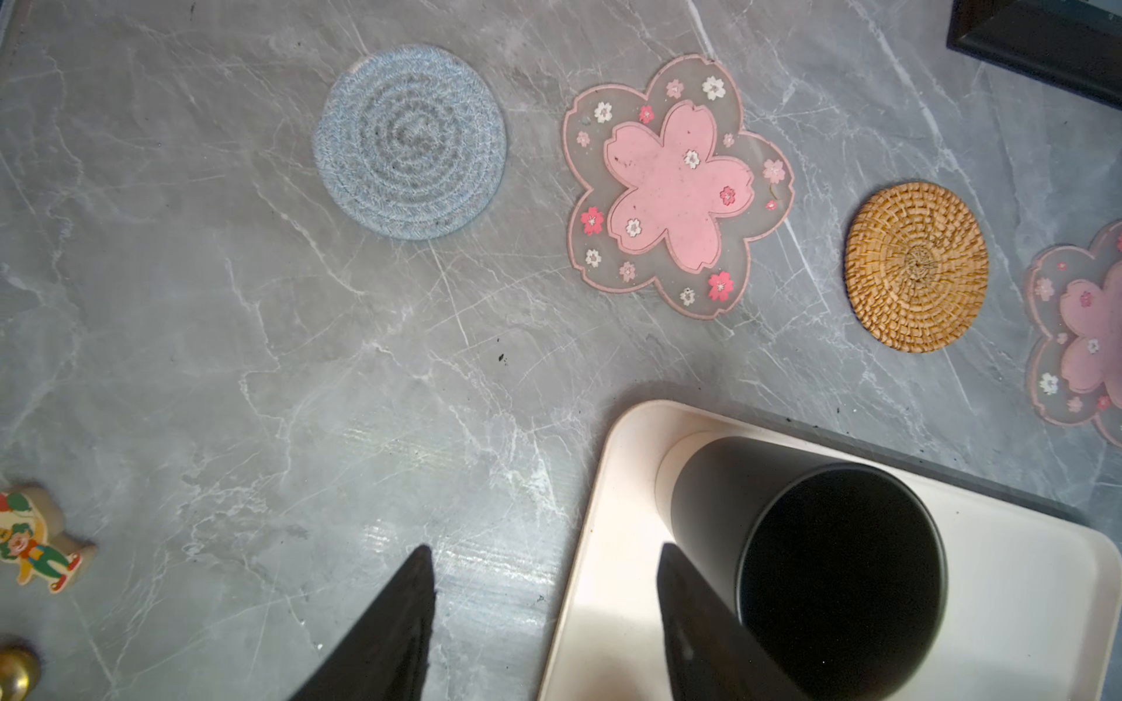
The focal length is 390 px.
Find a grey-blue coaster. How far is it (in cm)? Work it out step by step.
Location: (411, 135)
Endpoints: (372, 55), (448, 232)
Size in the image = sqrt((448 - 372)**2 + (232 - 55)**2) = 193 px
Actual size ~ 10.7 cm
Depth = focal length * actual size / size in the image = 390 * 10.7 / 193 = 21.6 cm
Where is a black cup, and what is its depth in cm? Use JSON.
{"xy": [808, 536], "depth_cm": 21.2}
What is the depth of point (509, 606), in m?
0.239
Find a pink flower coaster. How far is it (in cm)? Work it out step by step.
Location: (687, 183)
Endpoints: (584, 193), (791, 182)
Size in the image = sqrt((791 - 584)**2 + (193 - 182)**2) = 207 px
Actual size ~ 13.8 cm
Depth = focal length * actual size / size in the image = 390 * 13.8 / 207 = 26.0 cm
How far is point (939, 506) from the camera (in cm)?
26.7
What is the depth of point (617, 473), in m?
0.243
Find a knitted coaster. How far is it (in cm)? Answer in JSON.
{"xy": [917, 261], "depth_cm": 26.4}
